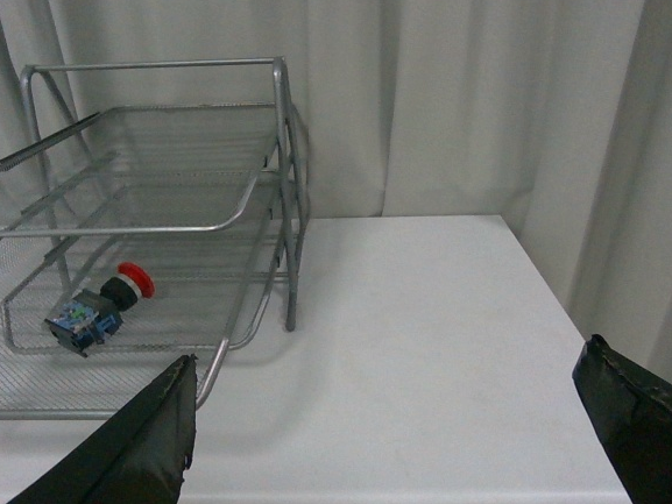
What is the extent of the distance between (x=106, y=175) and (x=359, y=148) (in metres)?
0.371

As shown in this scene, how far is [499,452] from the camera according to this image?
0.381 meters

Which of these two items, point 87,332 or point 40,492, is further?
point 87,332

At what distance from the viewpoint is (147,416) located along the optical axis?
0.257 ft

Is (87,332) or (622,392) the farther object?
(87,332)

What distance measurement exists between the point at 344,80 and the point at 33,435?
536mm

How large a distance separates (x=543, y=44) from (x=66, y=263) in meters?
0.682

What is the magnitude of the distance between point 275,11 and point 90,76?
269 mm

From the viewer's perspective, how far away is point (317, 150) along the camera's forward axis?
68.6 cm

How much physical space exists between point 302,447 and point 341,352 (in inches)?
4.75

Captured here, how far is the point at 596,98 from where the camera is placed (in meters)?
0.589

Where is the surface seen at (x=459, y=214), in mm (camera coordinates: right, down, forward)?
(199, -60, 750)

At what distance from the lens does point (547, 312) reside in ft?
1.762

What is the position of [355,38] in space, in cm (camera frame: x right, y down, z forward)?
(2.6, -27.8, 60.4)

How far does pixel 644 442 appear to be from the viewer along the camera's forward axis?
0.264 ft

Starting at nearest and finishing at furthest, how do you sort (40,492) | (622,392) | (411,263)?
1. (40,492)
2. (622,392)
3. (411,263)

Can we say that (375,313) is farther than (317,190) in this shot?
No

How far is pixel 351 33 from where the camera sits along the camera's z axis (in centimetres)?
59.9

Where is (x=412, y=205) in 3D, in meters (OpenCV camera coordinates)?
(0.122, -0.074, 0.739)

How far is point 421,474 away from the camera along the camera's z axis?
365mm

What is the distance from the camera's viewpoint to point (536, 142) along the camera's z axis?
67.8 cm

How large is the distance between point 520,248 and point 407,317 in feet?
0.757

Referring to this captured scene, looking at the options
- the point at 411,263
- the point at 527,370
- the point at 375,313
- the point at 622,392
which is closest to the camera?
the point at 622,392
